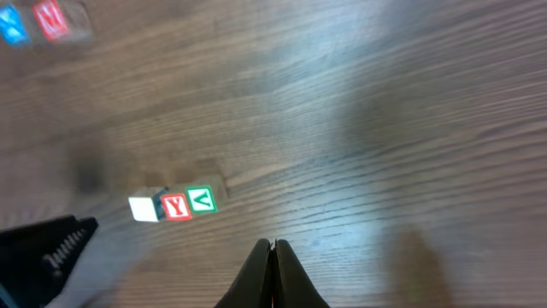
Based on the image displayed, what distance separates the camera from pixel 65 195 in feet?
1.230

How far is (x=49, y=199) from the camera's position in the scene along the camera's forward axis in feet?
1.265

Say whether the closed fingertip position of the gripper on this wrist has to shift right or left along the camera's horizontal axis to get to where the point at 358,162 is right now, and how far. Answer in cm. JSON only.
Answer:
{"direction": "right", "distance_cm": 8.2}

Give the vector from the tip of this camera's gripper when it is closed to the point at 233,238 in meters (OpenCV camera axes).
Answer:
(-0.043, 0.065, 0.230)

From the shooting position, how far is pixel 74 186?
14.35 inches

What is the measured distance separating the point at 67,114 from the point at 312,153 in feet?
0.965

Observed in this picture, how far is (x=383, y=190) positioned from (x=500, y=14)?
0.161m

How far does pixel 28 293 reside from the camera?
237 mm

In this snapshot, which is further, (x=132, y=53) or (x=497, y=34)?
(x=132, y=53)

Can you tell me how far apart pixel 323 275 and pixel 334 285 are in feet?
0.054

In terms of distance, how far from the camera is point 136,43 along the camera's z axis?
0.279 meters

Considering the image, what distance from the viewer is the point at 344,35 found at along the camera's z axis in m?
0.230

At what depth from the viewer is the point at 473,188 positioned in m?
0.240

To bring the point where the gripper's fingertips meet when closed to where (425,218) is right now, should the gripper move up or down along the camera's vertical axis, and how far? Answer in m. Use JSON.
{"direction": "down", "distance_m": 0.027}

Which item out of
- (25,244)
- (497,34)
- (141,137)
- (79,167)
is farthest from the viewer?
(79,167)

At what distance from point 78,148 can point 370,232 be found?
1.169ft

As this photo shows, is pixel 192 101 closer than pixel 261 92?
No

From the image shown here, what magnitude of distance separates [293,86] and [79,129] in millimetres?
267

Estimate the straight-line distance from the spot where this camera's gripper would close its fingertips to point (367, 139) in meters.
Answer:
0.185

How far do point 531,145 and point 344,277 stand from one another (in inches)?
8.22

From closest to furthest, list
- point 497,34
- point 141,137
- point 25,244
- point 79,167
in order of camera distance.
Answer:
point 497,34 < point 25,244 < point 141,137 < point 79,167

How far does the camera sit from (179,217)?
296 millimetres

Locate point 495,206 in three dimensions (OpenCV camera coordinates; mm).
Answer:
(196, 47, 240)

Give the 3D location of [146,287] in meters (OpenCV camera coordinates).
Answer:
(-0.177, 0.192, 0.392)

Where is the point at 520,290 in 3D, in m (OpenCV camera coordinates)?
(0.233, 0.128, 0.257)

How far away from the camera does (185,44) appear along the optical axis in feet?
0.875
